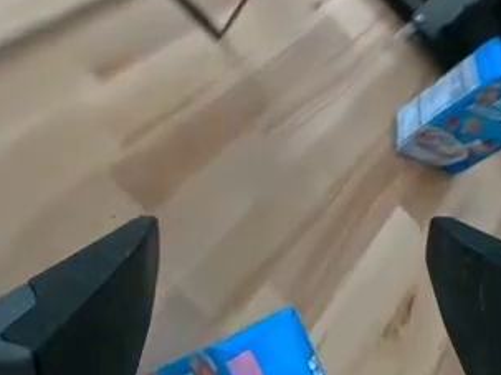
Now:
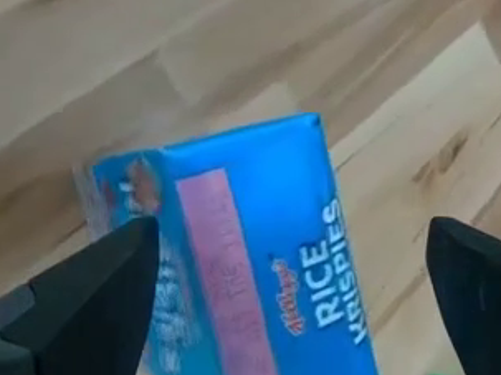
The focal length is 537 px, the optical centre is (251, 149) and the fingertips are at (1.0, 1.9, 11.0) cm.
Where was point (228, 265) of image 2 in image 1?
out of view
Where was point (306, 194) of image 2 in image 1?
[298, 353]
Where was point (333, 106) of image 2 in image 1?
[308, 293]
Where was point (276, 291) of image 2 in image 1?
out of view
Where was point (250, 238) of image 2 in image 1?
out of view
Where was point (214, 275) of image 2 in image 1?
out of view
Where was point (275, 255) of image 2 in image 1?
out of view
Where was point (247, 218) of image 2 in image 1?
out of view
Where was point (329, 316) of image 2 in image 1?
out of view
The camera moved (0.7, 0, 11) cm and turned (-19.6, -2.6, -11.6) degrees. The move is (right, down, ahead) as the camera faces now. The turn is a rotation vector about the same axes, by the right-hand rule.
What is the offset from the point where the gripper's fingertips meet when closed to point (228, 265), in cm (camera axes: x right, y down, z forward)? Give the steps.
In image 1: out of view, so can't triangulate
Depth ≈ 11.2 cm
Right of the camera = (x − centre x) × depth ÷ focal length = (228 − 251) × 11.2 ÷ 537 = -0.5 cm
Down from the camera = (y − centre y) × depth ÷ focal length = (265 − 149) × 11.2 ÷ 537 = 2.4 cm
From the fingertips = (right, down, depth) − fingertips = (-0.5, 2.4, 11.2) − (1.0, 1.9, 11.0) = (-1.5, 0.5, 0.2) cm
Between the fingers? yes
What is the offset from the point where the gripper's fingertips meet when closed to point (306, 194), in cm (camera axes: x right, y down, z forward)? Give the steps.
In image 1: (298, 353)
Lens distortion: small, but the parallax is too slight for a reliable depth
Depth ≈ 12.1 cm
Right of the camera = (x − centre x) × depth ÷ focal length = (306 − 251) × 12.1 ÷ 537 = 1.2 cm
Down from the camera = (y − centre y) × depth ÷ focal length = (194 − 149) × 12.1 ÷ 537 = 1.0 cm
From the fingertips = (right, down, depth) − fingertips = (1.2, 1.0, 12.1) − (1.0, 1.9, 11.0) = (0.2, -0.9, 1.1) cm
Between the fingers? maybe
